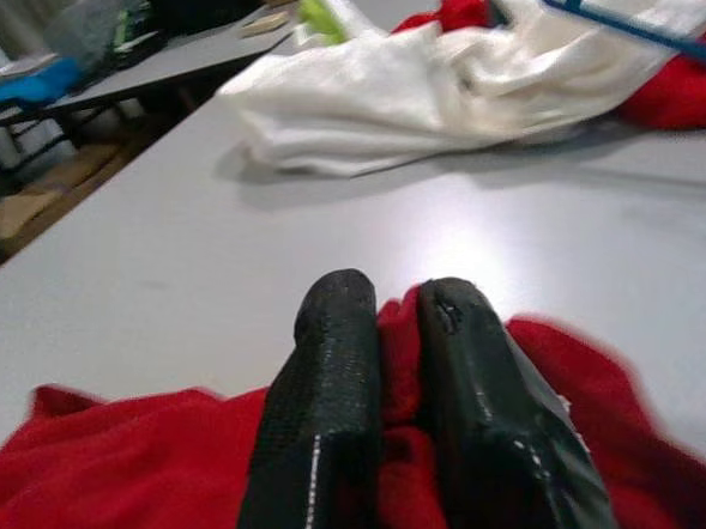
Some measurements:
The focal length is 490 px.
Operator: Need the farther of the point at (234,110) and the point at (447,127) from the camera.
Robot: the point at (234,110)
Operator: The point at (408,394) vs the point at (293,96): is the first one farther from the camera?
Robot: no
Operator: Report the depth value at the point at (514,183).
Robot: about 32.7 centimeters
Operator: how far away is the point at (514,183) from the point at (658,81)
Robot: about 10.7 centimeters
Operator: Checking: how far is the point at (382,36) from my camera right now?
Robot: about 39.1 centimeters
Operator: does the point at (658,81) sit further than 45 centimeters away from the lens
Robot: no
